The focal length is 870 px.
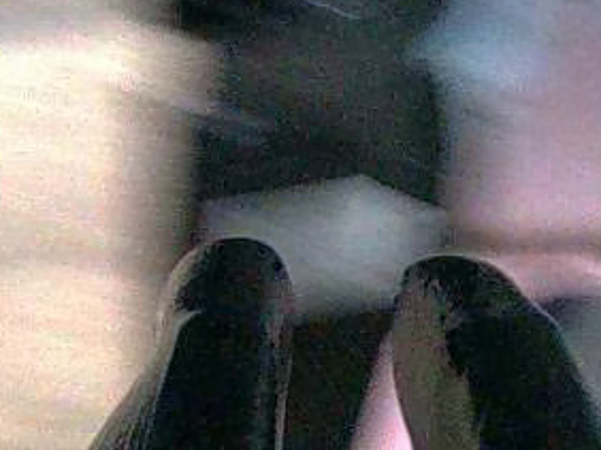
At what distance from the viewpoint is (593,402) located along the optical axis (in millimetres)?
71

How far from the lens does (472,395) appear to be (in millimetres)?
72

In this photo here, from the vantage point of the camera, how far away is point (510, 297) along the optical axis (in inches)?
3.38

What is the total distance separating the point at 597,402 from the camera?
72 mm

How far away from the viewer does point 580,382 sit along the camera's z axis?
7.3 cm

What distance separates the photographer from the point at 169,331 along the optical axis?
0.259 ft

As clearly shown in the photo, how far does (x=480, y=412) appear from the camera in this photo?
0.230 ft

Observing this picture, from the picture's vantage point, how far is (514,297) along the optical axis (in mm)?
87
